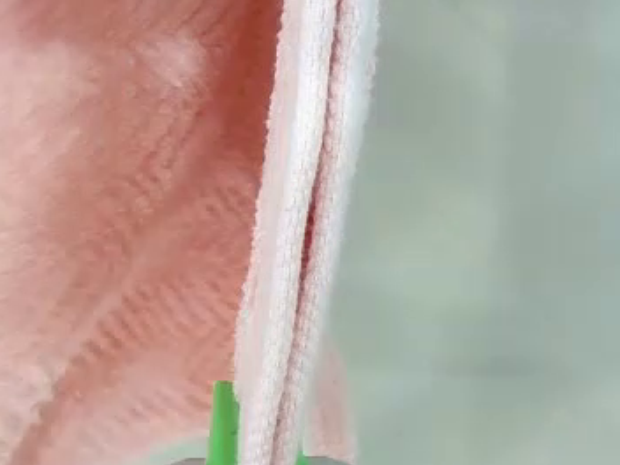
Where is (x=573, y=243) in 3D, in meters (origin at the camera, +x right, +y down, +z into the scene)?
(0.210, 0.008, 0.481)

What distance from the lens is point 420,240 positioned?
50.7 centimetres

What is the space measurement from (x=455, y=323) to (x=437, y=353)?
29 mm

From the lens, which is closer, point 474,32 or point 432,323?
point 474,32

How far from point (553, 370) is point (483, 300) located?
8.7 cm

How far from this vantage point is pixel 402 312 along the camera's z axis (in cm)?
51.9

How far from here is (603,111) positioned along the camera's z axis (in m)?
0.46

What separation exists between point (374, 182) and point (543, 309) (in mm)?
172

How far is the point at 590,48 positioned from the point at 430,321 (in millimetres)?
255

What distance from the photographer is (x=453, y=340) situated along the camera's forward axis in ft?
1.68

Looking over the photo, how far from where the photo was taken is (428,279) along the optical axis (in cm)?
51.0

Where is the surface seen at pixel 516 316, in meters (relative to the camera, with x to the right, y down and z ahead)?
(0.169, 0.067, 0.499)

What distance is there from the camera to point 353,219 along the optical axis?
0.52 m

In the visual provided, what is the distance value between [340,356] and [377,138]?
185mm

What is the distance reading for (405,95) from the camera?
492 mm

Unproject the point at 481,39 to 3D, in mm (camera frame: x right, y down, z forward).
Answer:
(135, -150, 473)

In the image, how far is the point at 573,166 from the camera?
472mm

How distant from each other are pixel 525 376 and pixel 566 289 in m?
0.08

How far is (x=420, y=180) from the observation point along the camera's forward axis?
1.643 ft
